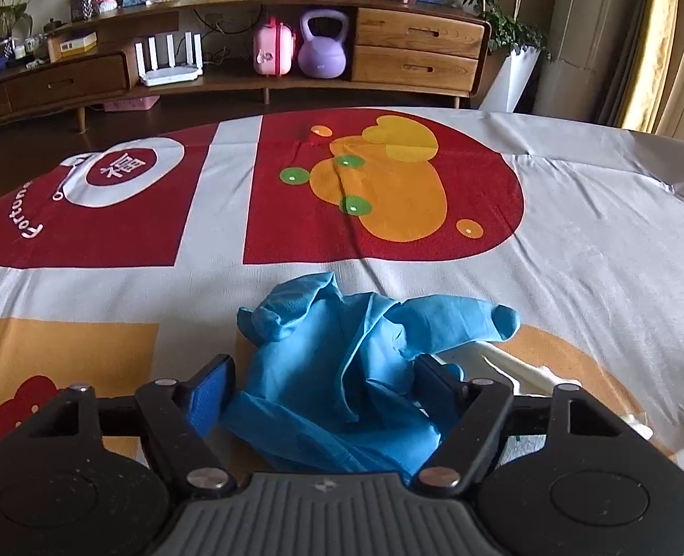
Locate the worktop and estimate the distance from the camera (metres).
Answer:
[591,253], 0.251 metres

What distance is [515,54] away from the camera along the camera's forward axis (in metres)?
1.297

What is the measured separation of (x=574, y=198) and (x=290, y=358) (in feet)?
0.965

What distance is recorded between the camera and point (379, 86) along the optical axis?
1.379m

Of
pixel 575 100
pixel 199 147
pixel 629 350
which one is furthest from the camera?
pixel 575 100

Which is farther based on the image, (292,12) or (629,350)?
(292,12)

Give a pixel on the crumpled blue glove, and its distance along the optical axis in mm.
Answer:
(344, 364), 134 mm

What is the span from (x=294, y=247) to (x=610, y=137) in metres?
0.485

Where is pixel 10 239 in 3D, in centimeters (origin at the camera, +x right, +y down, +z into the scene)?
(-23.6, -2.6, 20.7)

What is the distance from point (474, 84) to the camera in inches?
55.43

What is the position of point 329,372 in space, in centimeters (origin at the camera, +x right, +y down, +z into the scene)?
(-0.4, 3.3, 13.8)

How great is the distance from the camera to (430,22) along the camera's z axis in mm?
1209

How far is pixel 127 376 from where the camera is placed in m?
0.158

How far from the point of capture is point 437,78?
137.6 cm

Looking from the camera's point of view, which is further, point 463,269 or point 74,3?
point 74,3

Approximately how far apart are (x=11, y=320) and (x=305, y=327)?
17.4 cm

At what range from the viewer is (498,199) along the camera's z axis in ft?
0.929

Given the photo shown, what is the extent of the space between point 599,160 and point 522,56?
1.310m

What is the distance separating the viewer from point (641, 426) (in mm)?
153
